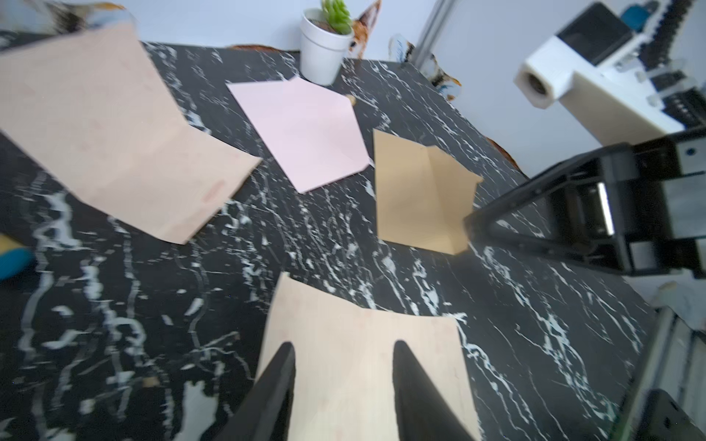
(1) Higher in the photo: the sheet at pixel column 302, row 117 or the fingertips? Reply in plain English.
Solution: The sheet at pixel column 302, row 117 is higher in the photo.
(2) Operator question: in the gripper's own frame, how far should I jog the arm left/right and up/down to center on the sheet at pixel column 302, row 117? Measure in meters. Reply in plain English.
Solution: Aligning the claw with the sheet at pixel column 302, row 117 in the gripper frame takes 0.068 meters left and 0.041 meters up.
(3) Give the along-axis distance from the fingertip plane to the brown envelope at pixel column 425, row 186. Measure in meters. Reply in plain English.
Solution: Along the gripper's pointing direction, the brown envelope at pixel column 425, row 186 lies ahead of the fingertips by 0.311 meters.
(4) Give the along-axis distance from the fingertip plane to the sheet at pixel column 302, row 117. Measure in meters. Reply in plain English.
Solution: Along the gripper's pointing direction, the sheet at pixel column 302, row 117 lies ahead of the fingertips by 0.354 meters.
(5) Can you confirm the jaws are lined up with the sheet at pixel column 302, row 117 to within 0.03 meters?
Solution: no
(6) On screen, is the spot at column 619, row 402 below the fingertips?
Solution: Yes.
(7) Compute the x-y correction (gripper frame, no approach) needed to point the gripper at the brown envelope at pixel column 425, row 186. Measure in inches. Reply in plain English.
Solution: To center the brown envelope at pixel column 425, row 186 on the tool axis, the gripper moves 5.0 inches right and 2.1 inches down.
